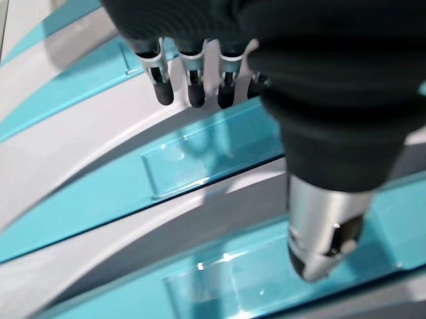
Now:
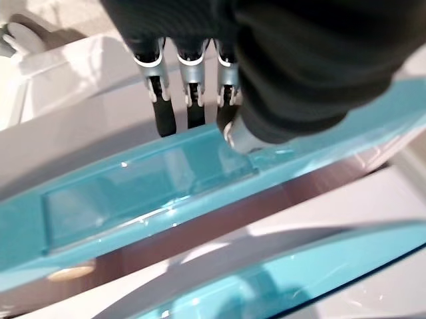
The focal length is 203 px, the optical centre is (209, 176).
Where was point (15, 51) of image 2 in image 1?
out of view
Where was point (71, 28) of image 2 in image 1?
out of view
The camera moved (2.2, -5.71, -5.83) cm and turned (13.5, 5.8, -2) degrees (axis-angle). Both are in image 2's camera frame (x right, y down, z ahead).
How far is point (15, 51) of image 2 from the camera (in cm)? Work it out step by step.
Match in image 1: out of view, so can't triangulate
Depth ≈ 45.8 cm
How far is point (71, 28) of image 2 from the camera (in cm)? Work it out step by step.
Match in image 1: out of view, so can't triangulate
Depth ≈ 55.4 cm
